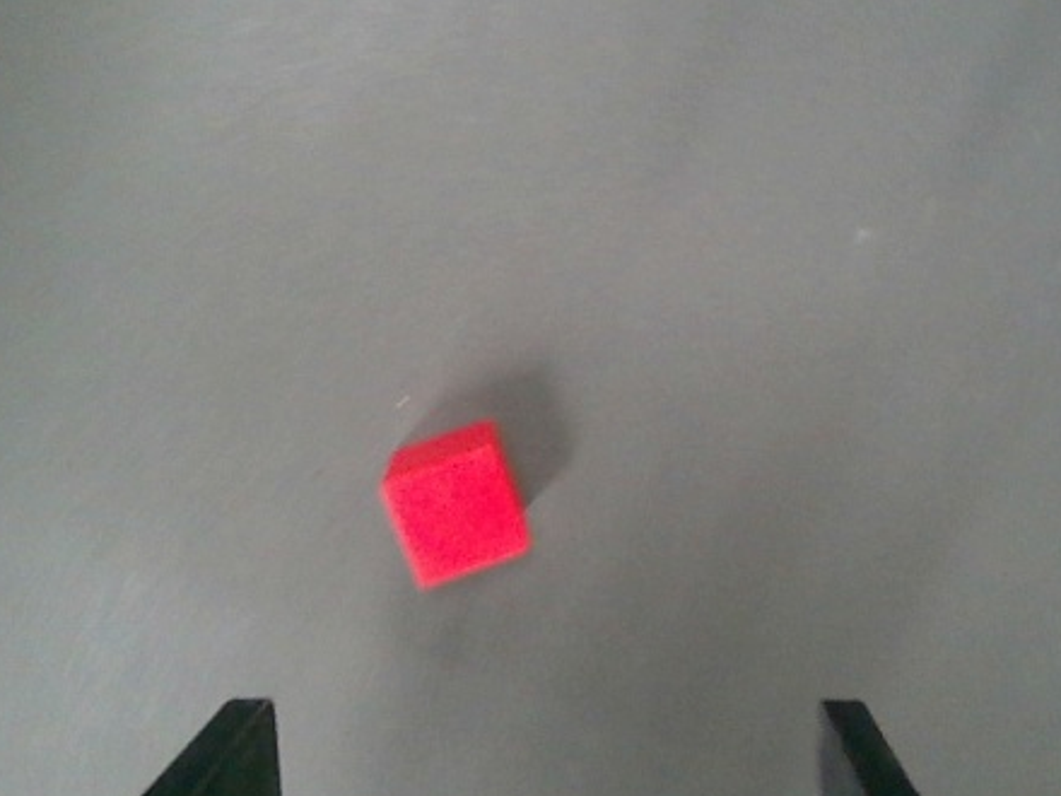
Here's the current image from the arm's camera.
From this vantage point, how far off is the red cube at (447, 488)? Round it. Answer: 11 inches
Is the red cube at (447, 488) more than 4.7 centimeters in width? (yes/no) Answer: No
